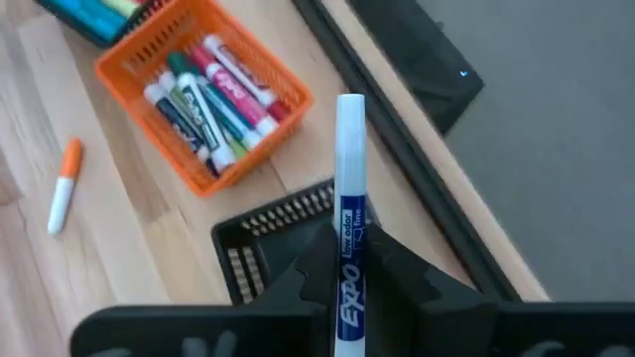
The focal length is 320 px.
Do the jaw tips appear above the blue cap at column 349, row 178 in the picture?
No.

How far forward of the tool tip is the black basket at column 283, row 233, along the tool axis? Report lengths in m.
The black basket at column 283, row 233: 0.140 metres.

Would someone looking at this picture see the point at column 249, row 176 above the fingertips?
Yes.

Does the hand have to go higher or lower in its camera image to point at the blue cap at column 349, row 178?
Up, in its own frame.

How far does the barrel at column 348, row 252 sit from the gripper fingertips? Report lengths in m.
I'd put it at 0.015 metres.

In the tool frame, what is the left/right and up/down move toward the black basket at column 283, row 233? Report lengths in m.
It's 0.040 metres to the left and 0.081 metres down in the gripper's frame.

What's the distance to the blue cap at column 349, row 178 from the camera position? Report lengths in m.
Somewhere near 0.096 metres.

